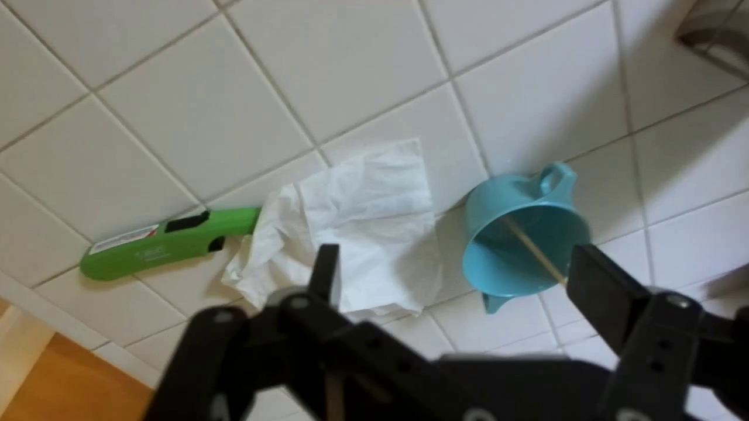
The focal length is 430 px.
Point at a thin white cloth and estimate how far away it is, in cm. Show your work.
Position in the image: (357, 206)
Opposite edges: (230, 261), (434, 222)
Apparent span = √((434 − 230)² + (261 − 222)²) = 208 px
Actual span ≈ 19.1 cm
Distance = focal length × actual span ÷ apparent span = 430 × 19.1 ÷ 208 = 39.5 cm
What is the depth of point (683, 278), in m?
0.448
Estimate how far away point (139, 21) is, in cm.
27.0
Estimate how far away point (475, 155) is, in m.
0.342
